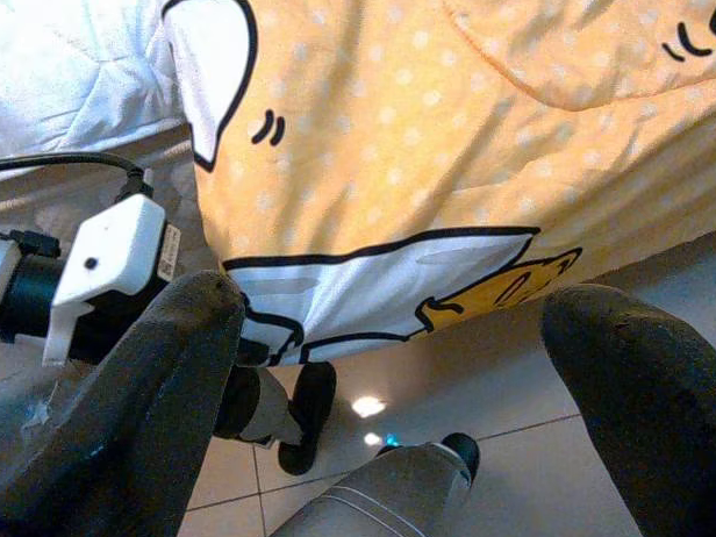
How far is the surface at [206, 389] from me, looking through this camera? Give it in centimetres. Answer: 8.0cm
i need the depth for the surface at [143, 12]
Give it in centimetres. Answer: 33.7cm
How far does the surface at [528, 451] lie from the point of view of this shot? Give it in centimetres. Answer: 68.2cm
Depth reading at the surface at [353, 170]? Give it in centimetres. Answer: 28.8cm
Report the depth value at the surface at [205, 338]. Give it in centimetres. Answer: 7.9cm
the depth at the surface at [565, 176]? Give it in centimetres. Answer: 30.0cm
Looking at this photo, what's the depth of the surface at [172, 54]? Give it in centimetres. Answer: 33.2cm
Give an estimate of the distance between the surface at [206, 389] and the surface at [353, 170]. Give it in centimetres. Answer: 22.4cm
